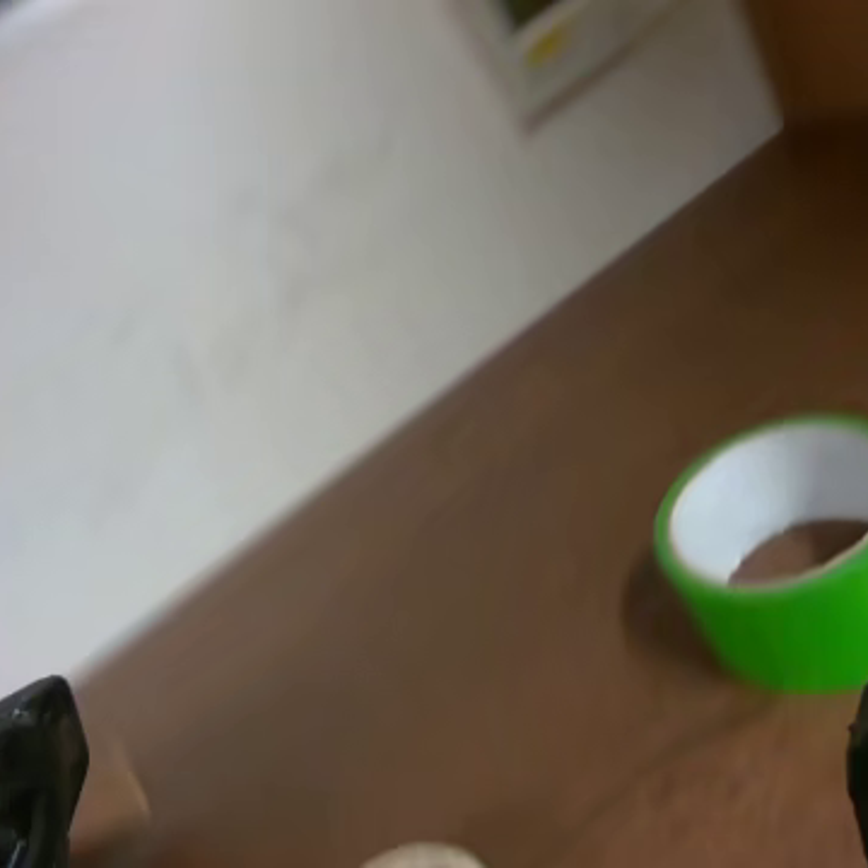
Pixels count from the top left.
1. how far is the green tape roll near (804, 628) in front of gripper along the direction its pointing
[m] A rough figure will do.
0.13 m
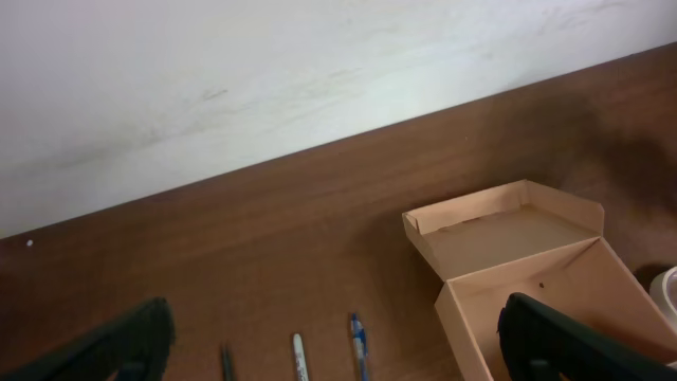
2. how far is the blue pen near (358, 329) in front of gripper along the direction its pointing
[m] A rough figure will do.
0.26 m
